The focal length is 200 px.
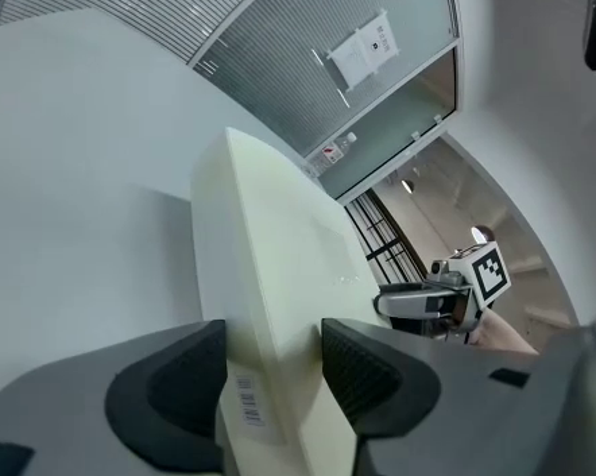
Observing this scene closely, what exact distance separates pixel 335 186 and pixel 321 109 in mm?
1093

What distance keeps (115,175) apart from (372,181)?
242.5 centimetres

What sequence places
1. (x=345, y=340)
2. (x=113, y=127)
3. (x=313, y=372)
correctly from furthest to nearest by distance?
1. (x=113, y=127)
2. (x=313, y=372)
3. (x=345, y=340)

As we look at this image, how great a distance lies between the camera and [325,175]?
216.6cm

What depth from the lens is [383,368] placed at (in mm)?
58

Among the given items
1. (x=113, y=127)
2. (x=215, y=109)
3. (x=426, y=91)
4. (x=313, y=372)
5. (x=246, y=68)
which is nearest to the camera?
(x=313, y=372)

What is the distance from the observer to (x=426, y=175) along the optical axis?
12.134ft

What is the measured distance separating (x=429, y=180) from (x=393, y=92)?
10.052 feet

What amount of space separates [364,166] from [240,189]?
231.2 centimetres

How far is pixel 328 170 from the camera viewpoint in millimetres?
2116

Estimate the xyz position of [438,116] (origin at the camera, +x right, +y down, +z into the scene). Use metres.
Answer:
(1.617, -1.320, 1.840)

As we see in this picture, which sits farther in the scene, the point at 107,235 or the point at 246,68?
the point at 246,68

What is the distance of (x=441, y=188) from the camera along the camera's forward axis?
3616mm

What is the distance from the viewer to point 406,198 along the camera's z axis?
14.695 feet

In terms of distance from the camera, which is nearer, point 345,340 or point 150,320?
point 345,340

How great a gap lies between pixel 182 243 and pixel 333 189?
7.483ft

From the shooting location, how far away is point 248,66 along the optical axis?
0.87 metres

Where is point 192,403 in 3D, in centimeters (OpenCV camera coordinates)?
(-3.9, 6.5, 6.1)

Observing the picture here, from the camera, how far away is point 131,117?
0.570 ft

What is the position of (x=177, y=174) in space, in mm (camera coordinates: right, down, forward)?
(-136, -71, 199)

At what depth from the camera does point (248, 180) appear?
0.11 meters

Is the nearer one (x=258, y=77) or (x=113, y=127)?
(x=113, y=127)

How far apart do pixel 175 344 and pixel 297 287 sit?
2.77 inches
